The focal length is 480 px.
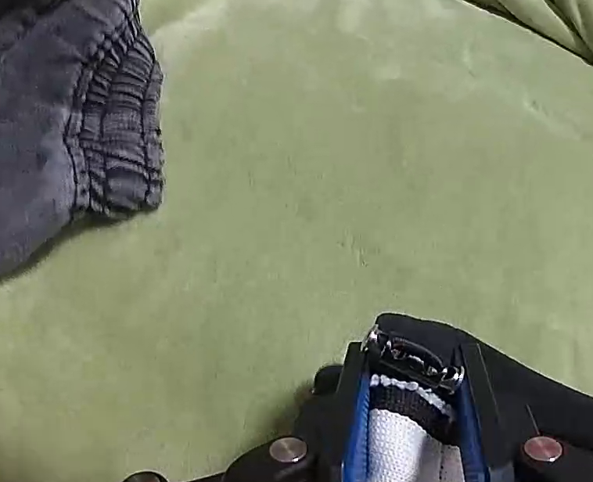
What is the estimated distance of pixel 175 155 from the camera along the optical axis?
0.743 ft

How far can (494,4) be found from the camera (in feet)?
1.779

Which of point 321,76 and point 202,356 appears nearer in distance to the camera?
point 202,356

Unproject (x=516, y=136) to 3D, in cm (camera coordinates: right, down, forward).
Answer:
(16.2, -7.9, 32.7)

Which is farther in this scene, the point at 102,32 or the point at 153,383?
the point at 102,32

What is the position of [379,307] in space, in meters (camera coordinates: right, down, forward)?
(0.034, 0.028, 0.195)

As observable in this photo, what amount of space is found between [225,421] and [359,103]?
218 mm

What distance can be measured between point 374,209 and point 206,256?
8.8 centimetres

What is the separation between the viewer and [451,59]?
0.394 meters

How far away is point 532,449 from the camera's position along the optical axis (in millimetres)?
71

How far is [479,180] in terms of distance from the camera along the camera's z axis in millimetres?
275

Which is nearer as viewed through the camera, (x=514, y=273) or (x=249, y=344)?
(x=249, y=344)

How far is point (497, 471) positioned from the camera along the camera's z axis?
0.229 ft

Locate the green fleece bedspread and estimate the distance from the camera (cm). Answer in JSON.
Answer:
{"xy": [419, 160], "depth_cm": 27.3}

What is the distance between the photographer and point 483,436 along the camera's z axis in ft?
0.260

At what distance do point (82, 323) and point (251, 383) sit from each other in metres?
0.063

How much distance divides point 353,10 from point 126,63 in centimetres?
23.8

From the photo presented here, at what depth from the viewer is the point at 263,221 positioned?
21.2 cm
